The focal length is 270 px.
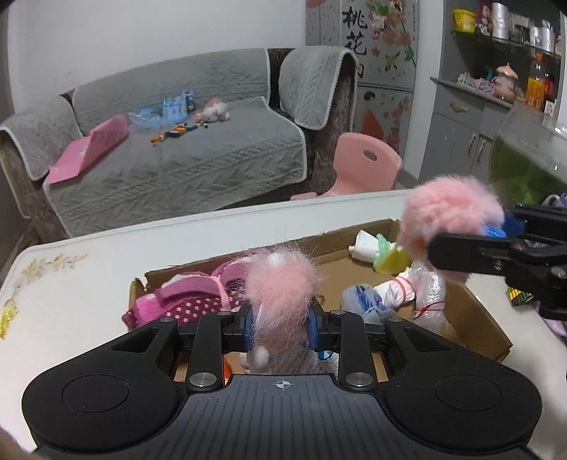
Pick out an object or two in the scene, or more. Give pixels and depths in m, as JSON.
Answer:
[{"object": "dotted pink slipper", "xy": [184, 301], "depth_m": 0.202}, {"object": "pink pompom", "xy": [282, 283], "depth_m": 0.137}]

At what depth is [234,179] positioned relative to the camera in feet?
3.42

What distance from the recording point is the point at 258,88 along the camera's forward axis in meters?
1.32

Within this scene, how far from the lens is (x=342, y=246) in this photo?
13.21 inches

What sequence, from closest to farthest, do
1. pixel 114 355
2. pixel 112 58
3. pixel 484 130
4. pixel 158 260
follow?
pixel 114 355, pixel 158 260, pixel 484 130, pixel 112 58

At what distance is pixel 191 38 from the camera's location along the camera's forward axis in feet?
3.75

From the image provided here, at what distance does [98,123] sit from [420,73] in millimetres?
1830

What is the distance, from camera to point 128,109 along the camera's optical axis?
45.89 inches

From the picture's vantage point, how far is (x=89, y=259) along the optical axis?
343 millimetres

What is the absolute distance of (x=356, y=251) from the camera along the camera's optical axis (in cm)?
31.6

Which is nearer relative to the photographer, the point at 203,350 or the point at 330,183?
the point at 203,350

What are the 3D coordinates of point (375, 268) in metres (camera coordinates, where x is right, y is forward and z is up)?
(0.113, 0.313, -0.034)

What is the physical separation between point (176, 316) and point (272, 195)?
98.0 centimetres

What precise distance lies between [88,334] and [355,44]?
4.626 feet

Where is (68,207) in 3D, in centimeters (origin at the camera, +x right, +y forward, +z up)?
(-92.5, 86.0, 14.3)

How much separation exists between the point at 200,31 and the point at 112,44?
544mm

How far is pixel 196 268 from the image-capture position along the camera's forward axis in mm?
270

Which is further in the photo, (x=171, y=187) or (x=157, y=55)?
(x=157, y=55)
